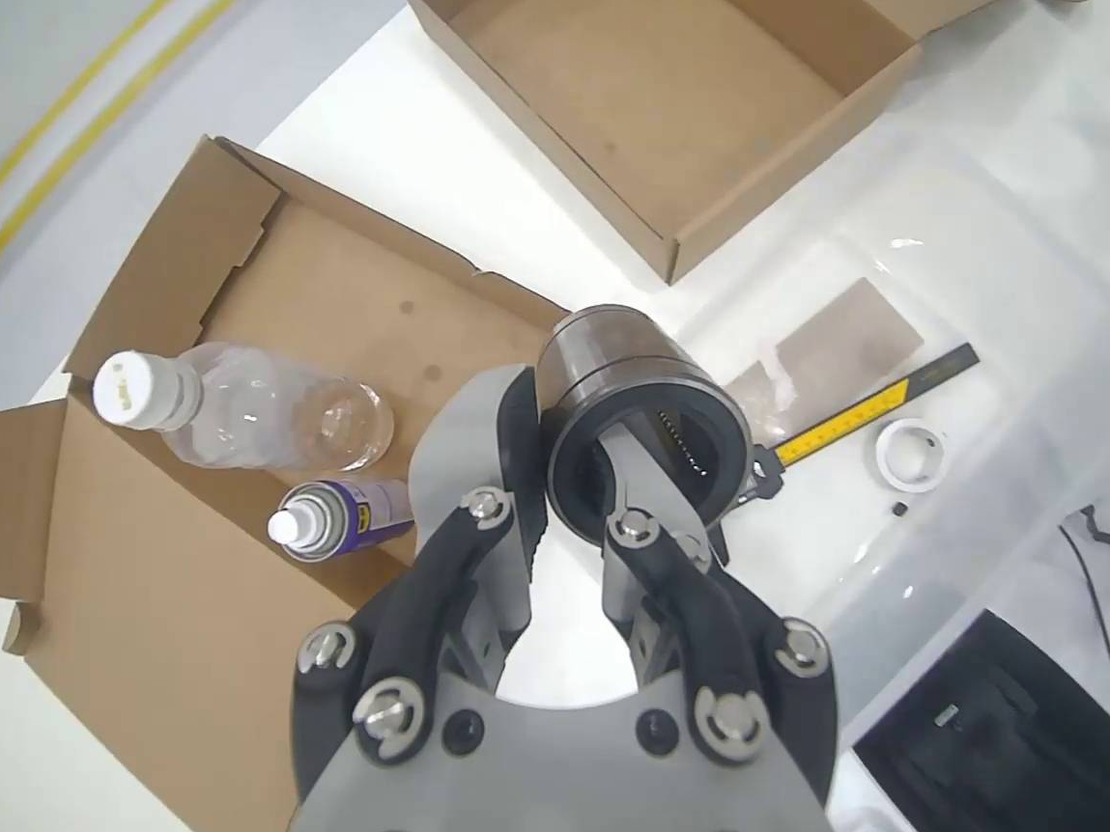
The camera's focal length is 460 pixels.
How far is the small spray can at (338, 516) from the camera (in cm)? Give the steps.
Real size: about 4.1 cm
Endpoints: (328, 481), (350, 552)
Size in pixels = sqrt((350 - 328)^2 + (552 - 481)^2) = 74 px
Depth = focal length * real size / size in pixels = 460 * 4.1 / 74 = 25.5 cm
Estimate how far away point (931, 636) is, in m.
0.286
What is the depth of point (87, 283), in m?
1.437
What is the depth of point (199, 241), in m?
0.341
